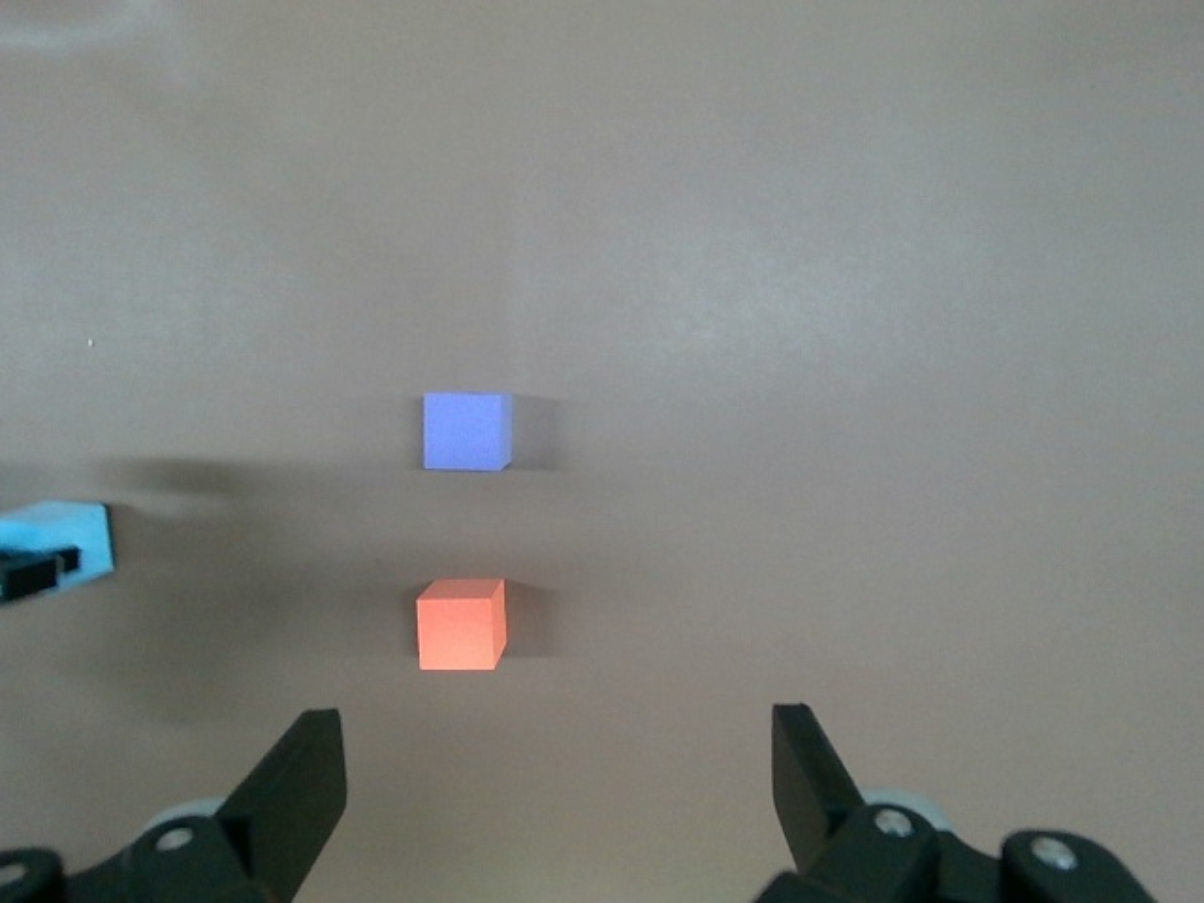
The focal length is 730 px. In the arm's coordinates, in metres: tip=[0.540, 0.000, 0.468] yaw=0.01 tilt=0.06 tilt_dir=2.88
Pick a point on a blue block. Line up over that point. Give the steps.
Blue block: pixel (465, 427)
Where the gripper would land: (619, 467)
Error right in the image ≈ -0.119 m
Error up in the image ≈ 0.040 m
Image right, in the arm's axes = (cos(yaw), sin(yaw)) = (cos(0.01), sin(0.01)) = (1.000, 0.010)
Image up, in the arm's axes = (-sin(yaw), cos(yaw)) = (-0.010, 1.000)
Move = error right × image right + error up × image up = -0.119 × (1.000, 0.010) + 0.040 × (-0.010, 1.000) = (-0.119, 0.039) m
Target = tip + move = (0.540, 0.000) + (-0.119, 0.039) = (0.421, 0.039) m
Length of the move = √((-0.119)² + 0.039²) = 0.125 m
Lined up already (within 0.02 m)? 0.125 ≥ 0.02, so no
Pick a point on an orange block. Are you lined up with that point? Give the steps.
Orange block: pixel (461, 612)
Where the gripper would land: (619, 467)
Error right in the image ≈ -0.127 m
Error up in the image ≈ -0.110 m
Image right, in the arm's axes = (cos(yaw), sin(yaw)) = (cos(0.01), sin(0.01)) = (1.000, 0.010)
Image up, in the arm's axes = (-sin(yaw), cos(yaw)) = (-0.010, 1.000)
Move = error right × image right + error up × image up = -0.127 × (1.000, 0.010) + (-0.110) × (-0.010, 1.000) = (-0.126, -0.111) m
Target = tip + move = (0.540, 0.000) + (-0.126, -0.111) = (0.414, -0.111) m
Length of the move = √((-0.126)² + (-0.111)²) = 0.168 m
Lined up (within 0.02 m)? 0.168 ≥ 0.02, so no
